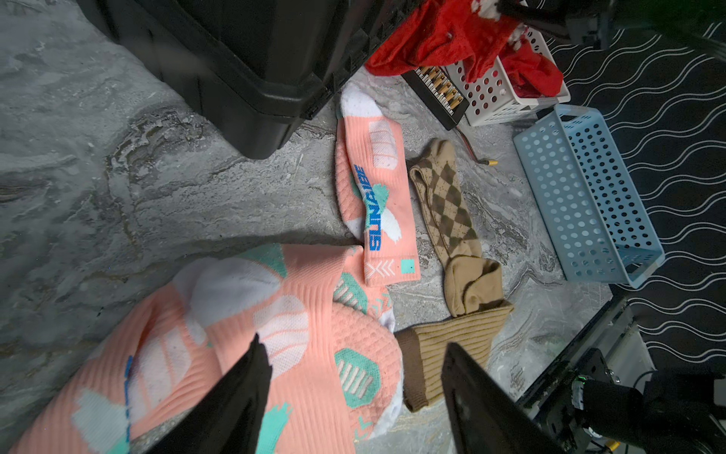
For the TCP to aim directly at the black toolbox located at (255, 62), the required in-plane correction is 2.2 inches left and 3.7 inches up.
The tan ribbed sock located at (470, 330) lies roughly 10.3 inches from the fingertips.
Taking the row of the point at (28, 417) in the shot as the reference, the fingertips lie above it.
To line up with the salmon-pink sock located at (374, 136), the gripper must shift right.
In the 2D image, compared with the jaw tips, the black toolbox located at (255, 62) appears higher.
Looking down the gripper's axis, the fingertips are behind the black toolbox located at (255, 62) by 4.0 inches.
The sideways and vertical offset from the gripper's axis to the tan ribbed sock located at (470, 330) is 5.3 inches right and 6.5 inches down.
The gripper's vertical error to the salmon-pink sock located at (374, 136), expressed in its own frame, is 1.2 inches up.
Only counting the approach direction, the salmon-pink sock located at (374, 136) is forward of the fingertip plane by 9.5 inches.
